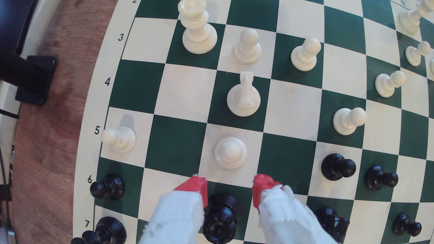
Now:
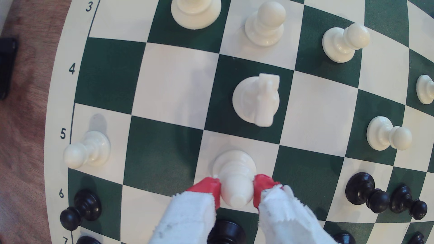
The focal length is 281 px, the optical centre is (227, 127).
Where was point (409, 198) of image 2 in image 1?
[382, 173]
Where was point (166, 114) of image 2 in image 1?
[180, 113]
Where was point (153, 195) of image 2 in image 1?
[168, 175]
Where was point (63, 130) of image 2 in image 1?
[97, 127]
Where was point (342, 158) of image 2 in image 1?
[315, 142]
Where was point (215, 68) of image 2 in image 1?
[214, 80]
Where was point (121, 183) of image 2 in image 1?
[143, 166]
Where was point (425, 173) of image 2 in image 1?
[397, 156]
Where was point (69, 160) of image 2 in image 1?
[106, 138]
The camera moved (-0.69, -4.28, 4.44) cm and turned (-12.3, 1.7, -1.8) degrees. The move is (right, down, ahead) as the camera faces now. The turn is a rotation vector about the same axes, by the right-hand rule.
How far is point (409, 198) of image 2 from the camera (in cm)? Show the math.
Match in image 1: (382, 173)
Lens distortion: too large to triangulate
Estimated depth ≈ 12.4 cm
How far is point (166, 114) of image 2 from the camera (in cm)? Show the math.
Match in image 1: (180, 113)
Lens distortion: small
With the camera's turn undone = (180, 113) rotated by (12.3, -1.7, 1.8) degrees = (171, 49)
Parallax in y = 49 - 114 = -65 px
Pixels from centre = 49 - 127 = -78 px
Depth = (focal length · move down - pixels from centre · move ahead) / parallax = (281 · (-4.28) - (-78) · 4.44) / (-65) = (-1202.68 - (-346.32)) / (-65) = -856.36 / (-65) = 13.2 cm
